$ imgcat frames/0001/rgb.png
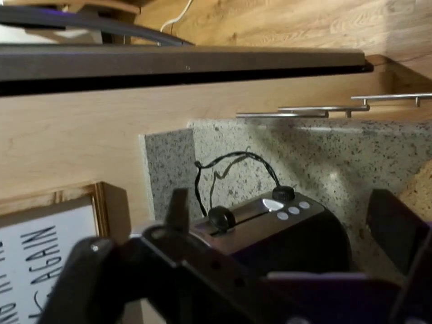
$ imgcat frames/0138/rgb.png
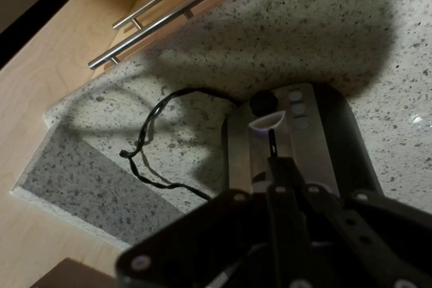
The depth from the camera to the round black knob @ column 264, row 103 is 29.7 cm.
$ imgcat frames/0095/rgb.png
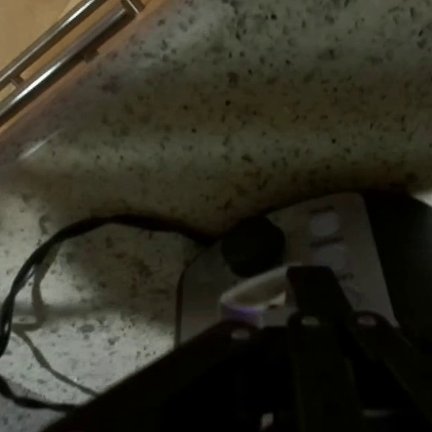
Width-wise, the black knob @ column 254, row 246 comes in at 2.9 cm.
